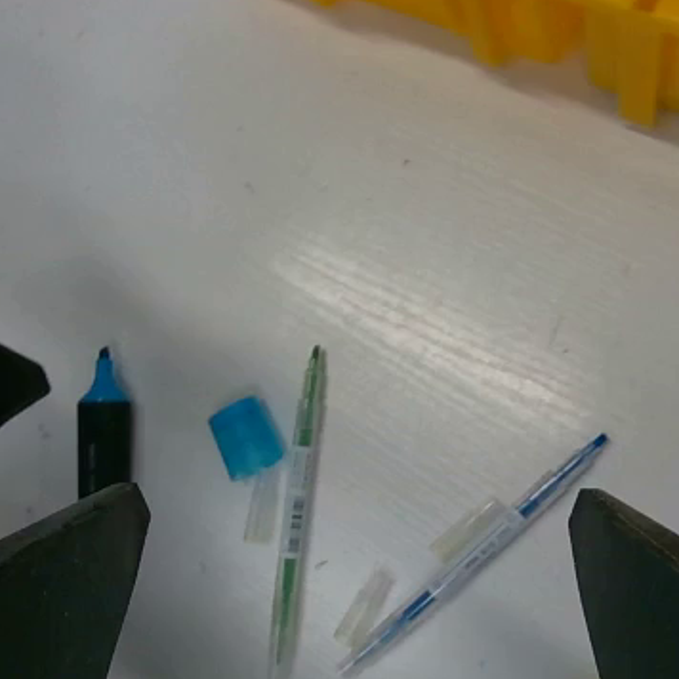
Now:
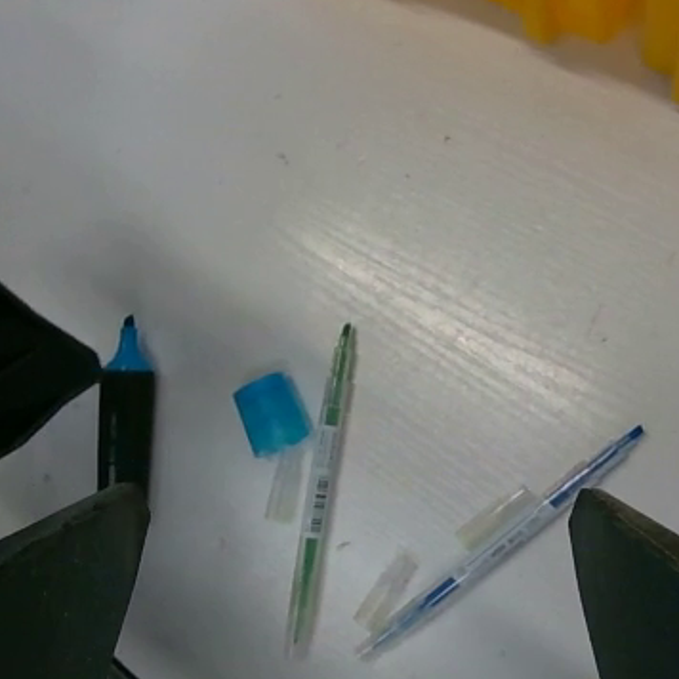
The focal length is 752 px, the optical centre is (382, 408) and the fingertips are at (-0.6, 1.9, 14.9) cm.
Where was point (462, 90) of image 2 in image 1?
[419, 115]
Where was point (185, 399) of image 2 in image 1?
[162, 427]
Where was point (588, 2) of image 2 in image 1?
[533, 27]
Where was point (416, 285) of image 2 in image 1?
[382, 305]
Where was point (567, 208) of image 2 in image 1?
[524, 225]
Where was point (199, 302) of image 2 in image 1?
[172, 331]
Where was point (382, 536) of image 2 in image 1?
[359, 553]
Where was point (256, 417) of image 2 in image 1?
[231, 442]
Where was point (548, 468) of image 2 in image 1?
[517, 479]
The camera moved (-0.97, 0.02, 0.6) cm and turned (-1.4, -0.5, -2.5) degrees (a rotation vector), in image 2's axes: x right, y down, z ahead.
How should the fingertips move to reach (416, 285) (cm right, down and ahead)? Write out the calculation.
In image 1: (382, 305)
Lens distortion: small
With the camera's turn undone = (382, 305) rotated by (1.4, 0.5, 2.5) degrees = (393, 286)
Shift in x = 393 − 416 = -23 px
Pixels from centre = 393 − 382 = 11 px
Depth = (focal length × move right − pixels from centre × move ahead) / shift = (752 × (-0.97) − 11 × 0.6) / (-23) = (-729.44 − 6.6) / (-23) = -736.04 / (-23) = 32.0 cm
Right of the camera = (x − centre x) × depth / focal length = (416 − 382) × 32.0 / 752 = 1.4 cm
Down from the camera = (y − centre y) × depth / focal length = (285 − 408) × 32.0 / 752 = -5.2 cm
Offset = (right, down, depth) − fingertips = (1.4, -5.2, 32.0) − (-0.6, 1.9, 14.9) = (2.0, -7.1, 17.1) cm
Would the fingertips close on that exact spot? no
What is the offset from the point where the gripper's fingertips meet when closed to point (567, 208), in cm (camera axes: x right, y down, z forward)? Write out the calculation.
In image 1: (524, 225)
Lens distortion: small
With the camera's turn undone = (524, 225) rotated by (1.4, 0.5, 2.5) degrees = (540, 212)
Shift in x = 540 − 567 = -27 px
Pixels from centre = 540 − 382 = 158 px
Depth = (focal length × move right − pixels from centre × move ahead) / shift = (752 × (-0.97) − 158 × 0.6) / (-27) = (-729.44 − 94.8) / (-27) = -824.24 / (-27) = 30.5 cm
Right of the camera = (x − centre x) × depth / focal length = (567 − 382) × 30.5 / 752 = 7.5 cm
Down from the camera = (y − centre y) × depth / focal length = (208 − 408) × 30.5 / 752 = -8.1 cm
Offset = (right, down, depth) − fingertips = (7.5, -8.1, 30.5) − (-0.6, 1.9, 14.9) = (8.1, -10.0, 15.6) cm
Would the fingertips close on that exact spot? no
